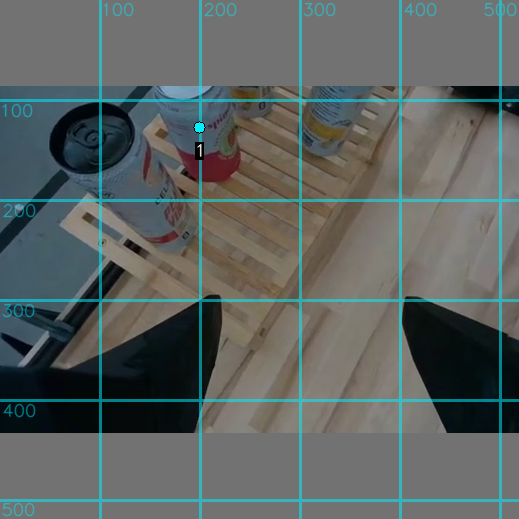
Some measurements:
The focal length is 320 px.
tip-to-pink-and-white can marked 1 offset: Left by 89 mm, up by 68 mm, forward by 208 mm.
